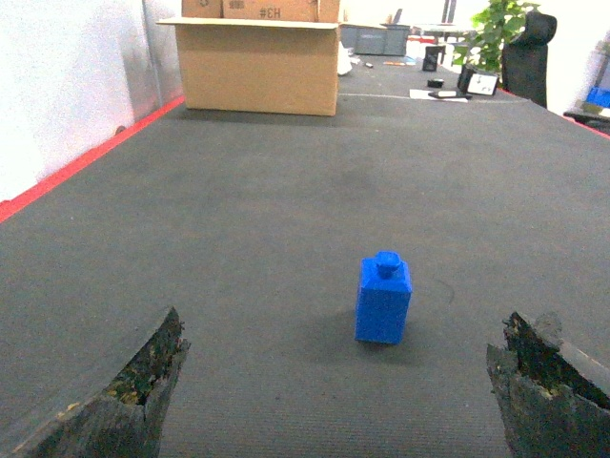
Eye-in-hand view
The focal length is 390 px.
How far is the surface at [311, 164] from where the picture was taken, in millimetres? 811 millimetres, roughly.
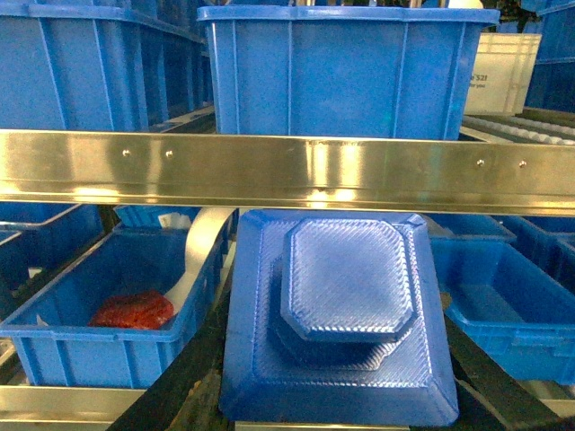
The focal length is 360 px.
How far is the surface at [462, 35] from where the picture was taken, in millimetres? 419 millimetres, roughly.
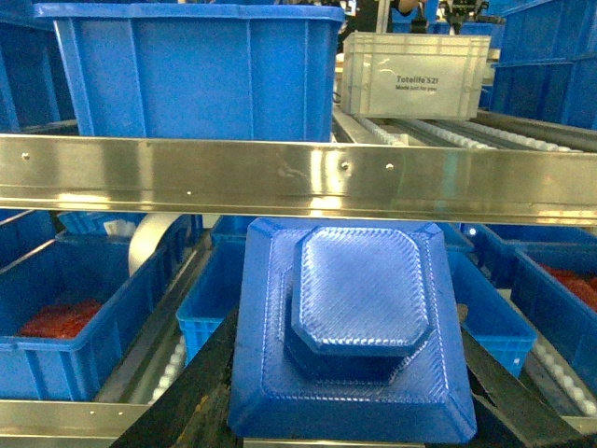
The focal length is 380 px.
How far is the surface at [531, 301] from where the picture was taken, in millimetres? 1095 millimetres, roughly.
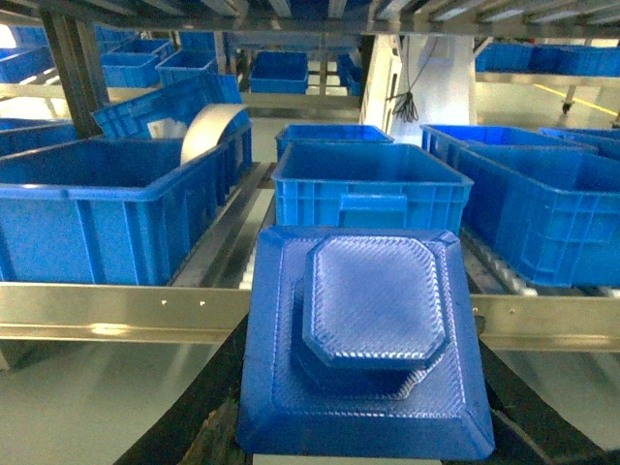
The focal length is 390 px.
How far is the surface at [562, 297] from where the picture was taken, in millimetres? 585 millimetres, roughly.
